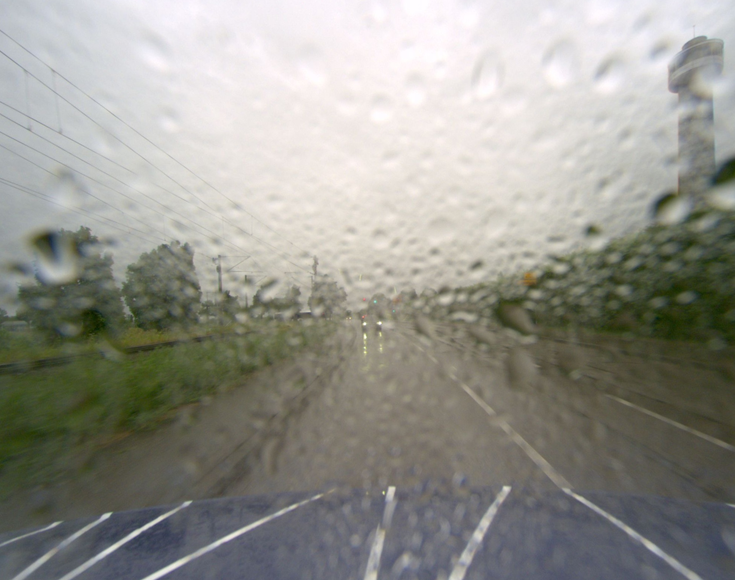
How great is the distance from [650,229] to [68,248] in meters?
32.3

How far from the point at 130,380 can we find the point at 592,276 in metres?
17.1

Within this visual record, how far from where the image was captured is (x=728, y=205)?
354 inches

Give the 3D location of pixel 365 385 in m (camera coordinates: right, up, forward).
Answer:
(0.00, -2.25, 7.84)

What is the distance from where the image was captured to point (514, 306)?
965 inches

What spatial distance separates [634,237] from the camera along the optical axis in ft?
41.3

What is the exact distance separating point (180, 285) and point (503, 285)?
2950cm

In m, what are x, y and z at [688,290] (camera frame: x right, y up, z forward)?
(9.65, -0.03, 9.48)

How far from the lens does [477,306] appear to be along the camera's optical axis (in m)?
32.6

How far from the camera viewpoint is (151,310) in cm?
3258

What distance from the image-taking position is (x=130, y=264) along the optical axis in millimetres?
35380

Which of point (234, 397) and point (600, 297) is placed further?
point (600, 297)

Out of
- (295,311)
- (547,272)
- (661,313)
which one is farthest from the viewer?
(295,311)

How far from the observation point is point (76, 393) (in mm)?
4229

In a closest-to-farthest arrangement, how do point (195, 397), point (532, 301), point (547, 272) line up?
point (195, 397), point (547, 272), point (532, 301)

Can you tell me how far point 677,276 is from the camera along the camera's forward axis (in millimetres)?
10002

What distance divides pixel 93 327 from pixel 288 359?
18881 mm

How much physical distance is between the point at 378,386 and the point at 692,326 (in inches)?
399

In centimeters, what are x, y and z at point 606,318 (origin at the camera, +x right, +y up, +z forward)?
(1063, -126, 1419)

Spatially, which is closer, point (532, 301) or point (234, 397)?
point (234, 397)

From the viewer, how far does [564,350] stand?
1194 cm

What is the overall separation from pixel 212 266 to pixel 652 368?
31202mm

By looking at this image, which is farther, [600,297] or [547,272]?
[547,272]
